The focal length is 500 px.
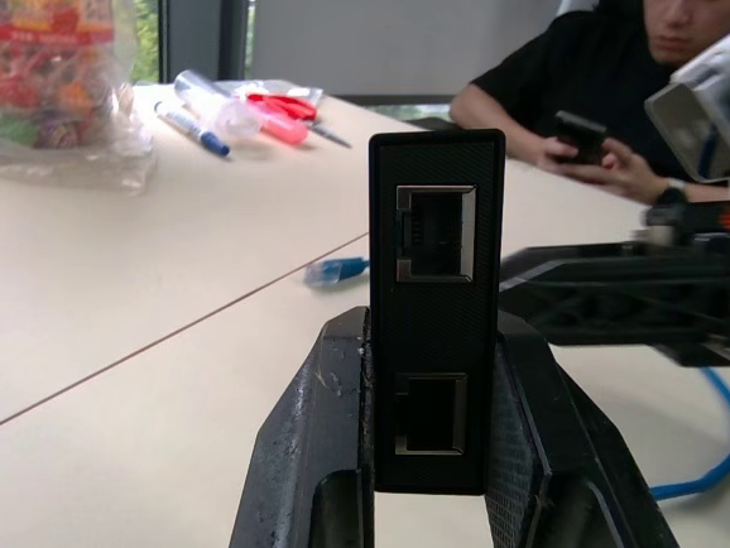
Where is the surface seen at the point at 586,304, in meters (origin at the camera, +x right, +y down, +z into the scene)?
(0.066, 0.009, 0.148)

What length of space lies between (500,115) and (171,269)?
2.560 feet

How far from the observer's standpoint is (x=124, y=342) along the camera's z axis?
9.21 inches

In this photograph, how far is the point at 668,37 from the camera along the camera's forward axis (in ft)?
2.703

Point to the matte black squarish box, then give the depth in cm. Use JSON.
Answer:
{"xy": [436, 309], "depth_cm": 7.8}

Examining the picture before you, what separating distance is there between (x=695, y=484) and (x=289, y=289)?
223 mm

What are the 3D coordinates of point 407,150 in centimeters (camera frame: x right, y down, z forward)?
(0.7, -1.9, 7.8)

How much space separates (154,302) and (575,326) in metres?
0.209

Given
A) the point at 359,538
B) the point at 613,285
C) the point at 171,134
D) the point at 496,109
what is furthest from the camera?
the point at 496,109

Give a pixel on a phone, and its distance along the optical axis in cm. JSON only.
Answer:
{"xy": [579, 137], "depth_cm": 74.3}

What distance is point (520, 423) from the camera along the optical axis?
6.4 cm

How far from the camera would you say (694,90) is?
0.171 m

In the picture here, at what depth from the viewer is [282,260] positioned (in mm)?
330

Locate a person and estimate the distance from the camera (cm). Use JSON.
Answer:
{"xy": [625, 75], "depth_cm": 88.4}

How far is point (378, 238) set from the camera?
80 millimetres

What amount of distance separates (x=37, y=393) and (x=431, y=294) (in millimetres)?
190

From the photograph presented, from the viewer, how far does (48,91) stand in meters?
0.356

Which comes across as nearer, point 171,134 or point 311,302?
point 311,302

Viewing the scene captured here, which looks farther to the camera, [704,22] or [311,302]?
[704,22]

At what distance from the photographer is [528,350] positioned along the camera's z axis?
0.249 feet
